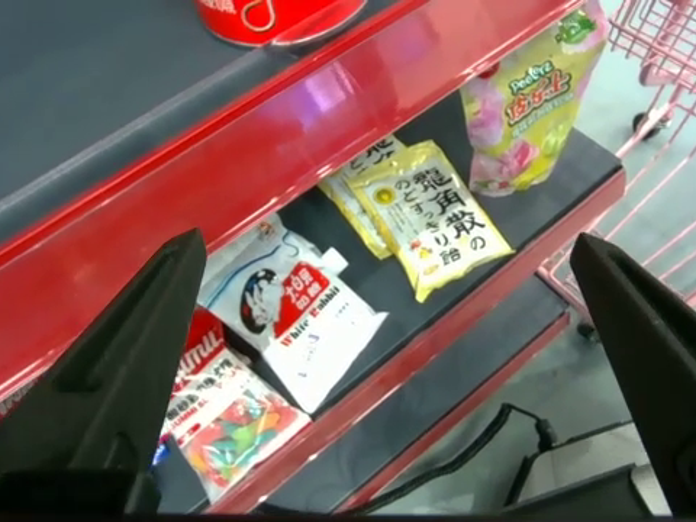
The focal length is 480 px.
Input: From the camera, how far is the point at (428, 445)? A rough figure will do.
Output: The depth is 35 inches.
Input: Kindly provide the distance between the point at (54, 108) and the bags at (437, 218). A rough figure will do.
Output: About 18 inches apart.
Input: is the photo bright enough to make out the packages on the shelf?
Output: yes, it's bright enough to see the packages clearly.
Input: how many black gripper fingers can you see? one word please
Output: two
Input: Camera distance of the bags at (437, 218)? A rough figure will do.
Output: Roughly 23 inches.
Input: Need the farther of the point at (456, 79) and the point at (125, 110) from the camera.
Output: That's the point at (456, 79).
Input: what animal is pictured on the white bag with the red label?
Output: it has a white rabbit on it.
